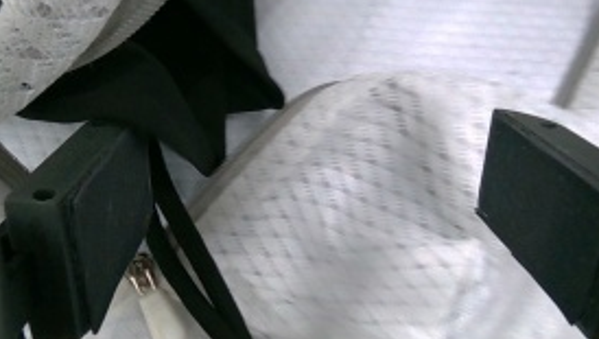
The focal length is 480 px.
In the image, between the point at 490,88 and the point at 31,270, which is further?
the point at 490,88

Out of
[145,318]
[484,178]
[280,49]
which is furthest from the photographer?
[280,49]

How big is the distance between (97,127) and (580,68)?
172 millimetres

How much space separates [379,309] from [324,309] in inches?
0.66

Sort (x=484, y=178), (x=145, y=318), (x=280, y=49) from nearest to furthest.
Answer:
1. (x=484, y=178)
2. (x=145, y=318)
3. (x=280, y=49)

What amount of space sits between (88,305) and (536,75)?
0.168m

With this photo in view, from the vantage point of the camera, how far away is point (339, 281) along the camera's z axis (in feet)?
0.502

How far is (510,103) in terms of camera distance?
0.562 ft

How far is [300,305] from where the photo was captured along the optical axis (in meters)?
0.151

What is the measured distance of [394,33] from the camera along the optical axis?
0.182 meters

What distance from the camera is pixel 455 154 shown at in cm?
16.1

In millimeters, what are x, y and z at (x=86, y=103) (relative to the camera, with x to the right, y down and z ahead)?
(-42, -13, 91)

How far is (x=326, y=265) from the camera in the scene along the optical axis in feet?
0.506

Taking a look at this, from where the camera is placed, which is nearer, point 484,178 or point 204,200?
point 484,178

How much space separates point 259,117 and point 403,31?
0.066 meters

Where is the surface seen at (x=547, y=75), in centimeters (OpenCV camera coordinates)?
(9.2, -3.5, 17.7)

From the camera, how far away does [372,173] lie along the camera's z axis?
0.163 metres

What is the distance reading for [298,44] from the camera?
181 millimetres

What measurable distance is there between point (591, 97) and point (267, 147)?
0.120m

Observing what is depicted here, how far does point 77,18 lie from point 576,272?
0.297 ft

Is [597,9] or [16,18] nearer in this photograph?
[16,18]

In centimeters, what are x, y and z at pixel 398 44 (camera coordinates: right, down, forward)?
(3.8, -4.8, 18.1)

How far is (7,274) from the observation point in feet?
0.209
